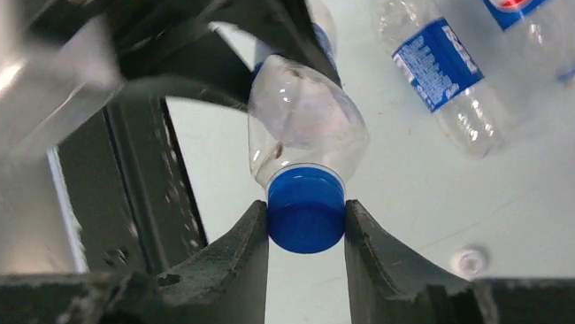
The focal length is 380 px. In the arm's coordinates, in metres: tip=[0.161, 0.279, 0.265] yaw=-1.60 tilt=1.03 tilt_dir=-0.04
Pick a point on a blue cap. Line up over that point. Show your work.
Blue cap: pixel (304, 193)
Going straight down, the gripper lands at: (307, 206)
Gap right in the image ~ -0.001 m
Gap up in the image ~ 0.004 m
Image right, in the arm's axes = (cos(yaw), sin(yaw)) = (cos(-1.60), sin(-1.60)) = (-0.029, -1.000)
Image up, in the arm's axes = (-sin(yaw), cos(yaw)) = (1.000, -0.029)
Move = gap right * image right + gap up * image up = -0.001 * (-0.029, -1.000) + 0.004 * (1.000, -0.029) = (0.004, 0.001) m
Target = tip + move = (0.161, 0.279) + (0.004, 0.001) = (0.165, 0.280) m
Distance to move = sqrt(0.004**2 + 0.001**2) = 0.004 m
Lined up already (within 0.02 m)? 0.004 < 0.02, so yes
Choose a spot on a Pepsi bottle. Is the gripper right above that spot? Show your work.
Pepsi bottle: pixel (536, 20)
Going straight down, the gripper lands at: (307, 206)
Gap right in the image ~ 0.238 m
Gap up in the image ~ 0.194 m
Image right, in the arm's axes = (cos(yaw), sin(yaw)) = (cos(-1.60), sin(-1.60)) = (-0.029, -1.000)
Image up, in the arm's axes = (-sin(yaw), cos(yaw)) = (1.000, -0.029)
Move = gap right * image right + gap up * image up = 0.238 * (-0.029, -1.000) + 0.194 * (1.000, -0.029) = (0.187, -0.244) m
Target = tip + move = (0.161, 0.279) + (0.187, -0.244) = (0.348, 0.035) m
Distance to move = sqrt(0.187**2 + (-0.244)**2) = 0.307 m
Lined up (within 0.02 m)? 0.307 >= 0.02, so no
